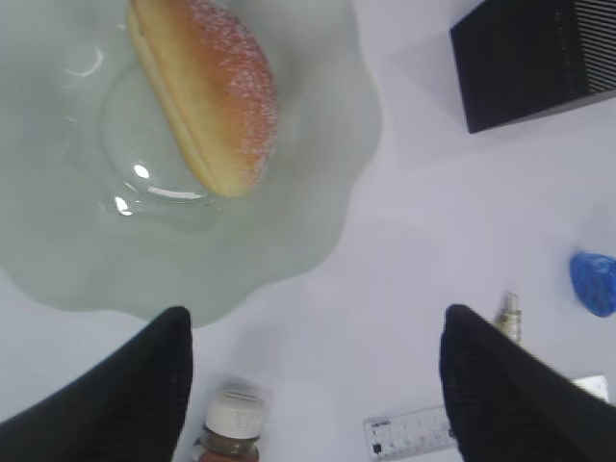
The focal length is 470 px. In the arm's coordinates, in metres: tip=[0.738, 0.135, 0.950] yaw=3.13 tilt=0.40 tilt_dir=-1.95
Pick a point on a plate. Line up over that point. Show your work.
Plate: pixel (110, 226)
Spot straight below the gripper: (272, 267)
Gap right in the picture ≈ -0.094 m
Gap up in the picture ≈ 0.024 m
Picture right, in the arm's axes = (cos(yaw), sin(yaw)) = (cos(3.13), sin(3.13)) = (-1.000, 0.012)
Picture up, in the arm's axes = (-sin(yaw), cos(yaw)) = (-0.012, -1.000)
Move = gap right * picture right + gap up * picture up = -0.094 * (-1.000, 0.012) + 0.024 * (-0.012, -1.000) = (0.094, -0.025) m
Goal = tip + move = (0.738, 0.135) + (0.094, -0.025) = (0.832, 0.110) m
Length of the move = sqrt(0.094^2 + (-0.025)^2) = 0.097 m
Lined up to begin with (within 0.02 m)? 0.097 >= 0.02, so no
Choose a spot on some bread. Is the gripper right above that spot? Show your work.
Bread: pixel (204, 63)
Spot straight below the gripper: (272, 267)
Gap right in the picture ≈ -0.037 m
Gap up in the picture ≈ 0.105 m
Picture right, in the arm's axes = (cos(yaw), sin(yaw)) = (cos(3.13), sin(3.13)) = (-1.000, 0.012)
Picture up, in the arm's axes = (-sin(yaw), cos(yaw)) = (-0.012, -1.000)
Move = gap right * picture right + gap up * picture up = -0.037 * (-1.000, 0.012) + 0.105 * (-0.012, -1.000) = (0.036, -0.105) m
Goal = tip + move = (0.738, 0.135) + (0.036, -0.105) = (0.774, 0.030) m
Length of the move = sqrt(0.036^2 + (-0.105)^2) = 0.111 m
Lined up (within 0.02 m)? 0.111 >= 0.02, so no
